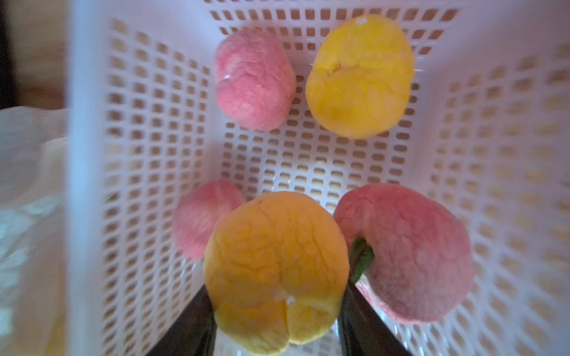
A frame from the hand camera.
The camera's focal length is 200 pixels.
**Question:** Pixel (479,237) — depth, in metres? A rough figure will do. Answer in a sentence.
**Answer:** I'd say 0.11 m.

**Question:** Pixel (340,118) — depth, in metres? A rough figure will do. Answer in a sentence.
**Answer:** I'd say 0.13 m.

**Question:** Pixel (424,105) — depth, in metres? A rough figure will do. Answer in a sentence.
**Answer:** I'd say 0.16 m.

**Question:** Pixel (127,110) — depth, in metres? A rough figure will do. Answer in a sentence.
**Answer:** I'd say 0.14 m.

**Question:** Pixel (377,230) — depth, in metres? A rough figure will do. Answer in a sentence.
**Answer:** I'd say 0.10 m.

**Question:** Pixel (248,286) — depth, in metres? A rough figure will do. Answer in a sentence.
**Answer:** I'd say 0.07 m.

